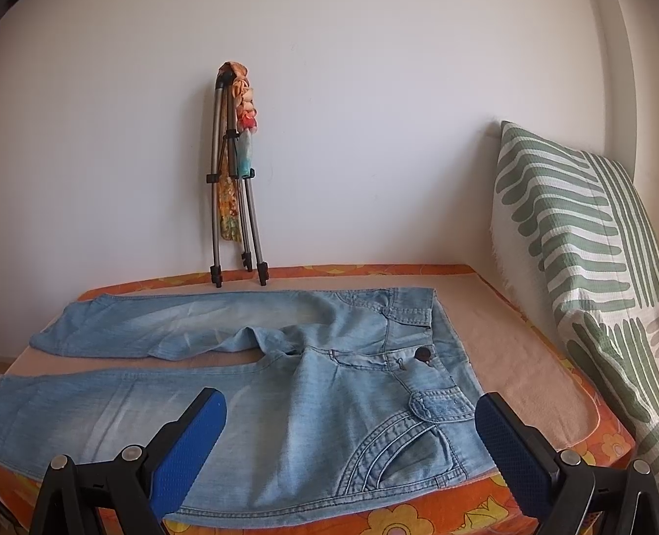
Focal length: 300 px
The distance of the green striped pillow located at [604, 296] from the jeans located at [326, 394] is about 63.5 centimeters.
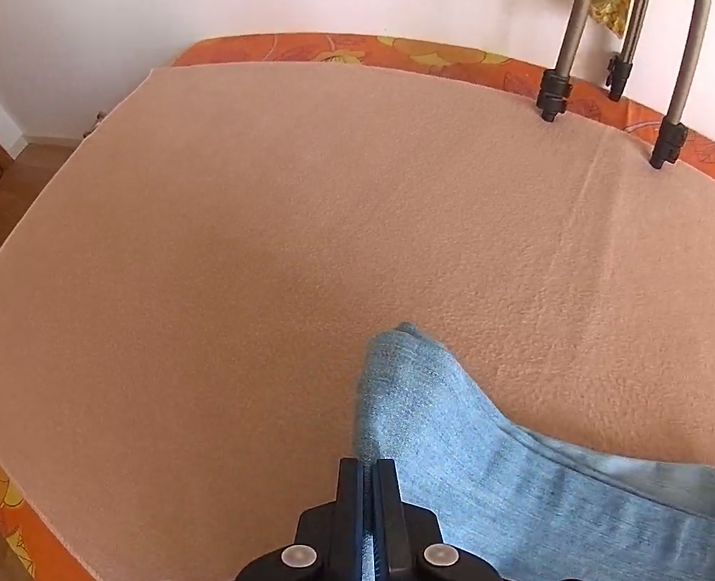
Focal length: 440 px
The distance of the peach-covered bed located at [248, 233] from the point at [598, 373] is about 25.9 centimeters.
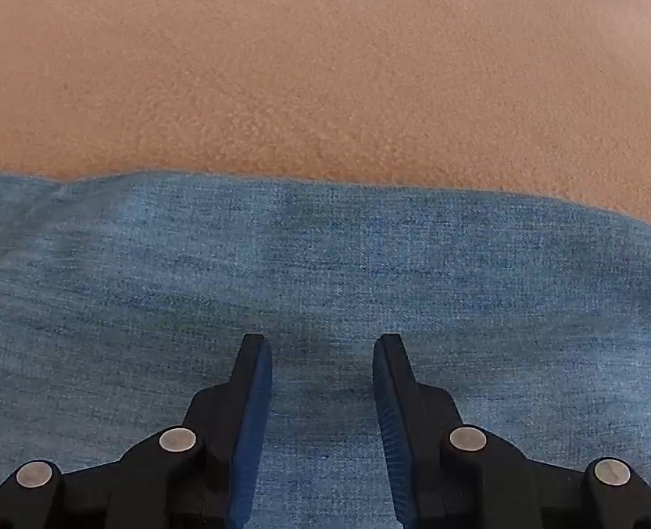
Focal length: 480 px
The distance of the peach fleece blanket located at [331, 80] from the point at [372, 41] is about 4.1 centimeters.
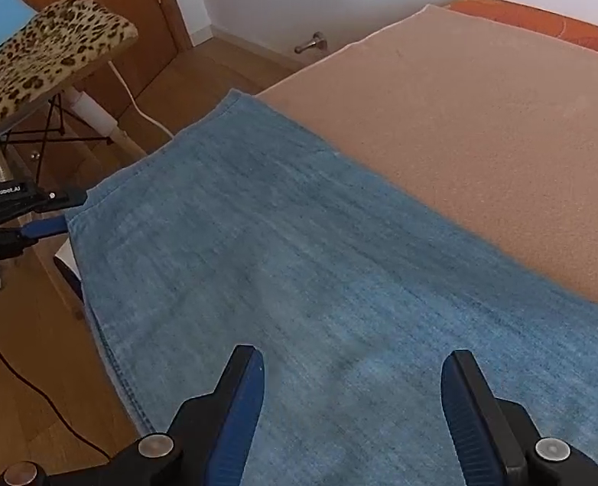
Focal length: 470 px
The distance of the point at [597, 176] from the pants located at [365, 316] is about 19.0 centimeters.
